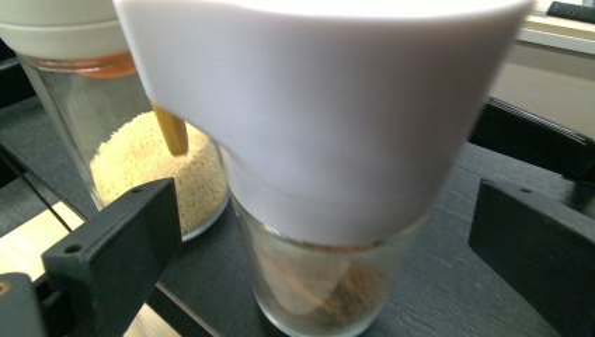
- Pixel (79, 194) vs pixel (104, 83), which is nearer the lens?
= pixel (104, 83)
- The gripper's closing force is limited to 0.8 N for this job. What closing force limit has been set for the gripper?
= The closing force is limited to 0.8 N.
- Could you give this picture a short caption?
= Gripper approaching a white-topped seasoning jar
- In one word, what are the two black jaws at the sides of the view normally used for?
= Gripping
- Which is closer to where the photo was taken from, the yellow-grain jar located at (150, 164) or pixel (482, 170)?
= yellow-grain jar located at (150, 164)
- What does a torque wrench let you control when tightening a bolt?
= The amount of torque applied
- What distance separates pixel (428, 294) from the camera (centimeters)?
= 14.9
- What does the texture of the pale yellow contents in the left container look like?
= It looks grainy, like a heap of small granules.
